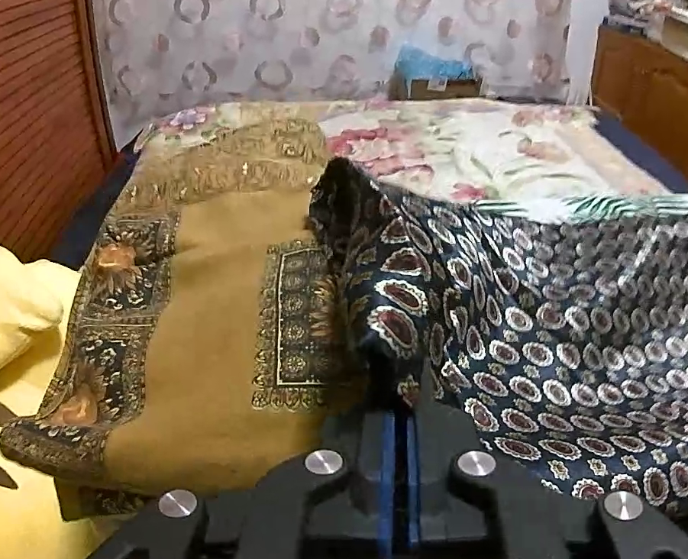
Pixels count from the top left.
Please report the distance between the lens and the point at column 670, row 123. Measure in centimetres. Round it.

~149 centimeters

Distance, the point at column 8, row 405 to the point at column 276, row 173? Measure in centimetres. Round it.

~31 centimeters

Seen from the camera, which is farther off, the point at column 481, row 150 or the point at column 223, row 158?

the point at column 481, row 150

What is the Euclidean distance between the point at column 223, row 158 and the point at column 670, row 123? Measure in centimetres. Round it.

~189 centimeters

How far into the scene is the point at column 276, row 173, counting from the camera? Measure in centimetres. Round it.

~30 centimeters

